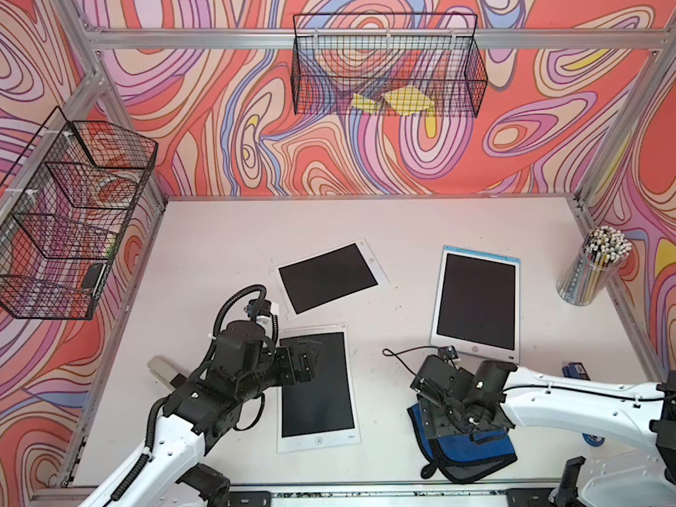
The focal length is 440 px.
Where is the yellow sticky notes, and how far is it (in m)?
(406, 100), 0.930 m
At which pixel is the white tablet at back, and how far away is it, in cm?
(336, 274), 107.3 cm
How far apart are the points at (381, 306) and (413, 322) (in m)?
0.08
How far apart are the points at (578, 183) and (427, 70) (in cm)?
57.2
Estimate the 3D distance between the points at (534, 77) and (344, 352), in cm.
74.8
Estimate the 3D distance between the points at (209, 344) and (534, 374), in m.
0.44
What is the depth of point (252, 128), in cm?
110.5
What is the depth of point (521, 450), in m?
0.83
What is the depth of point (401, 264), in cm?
108.8
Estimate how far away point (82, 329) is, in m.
0.92
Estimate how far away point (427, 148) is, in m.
1.17
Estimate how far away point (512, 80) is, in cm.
102.2
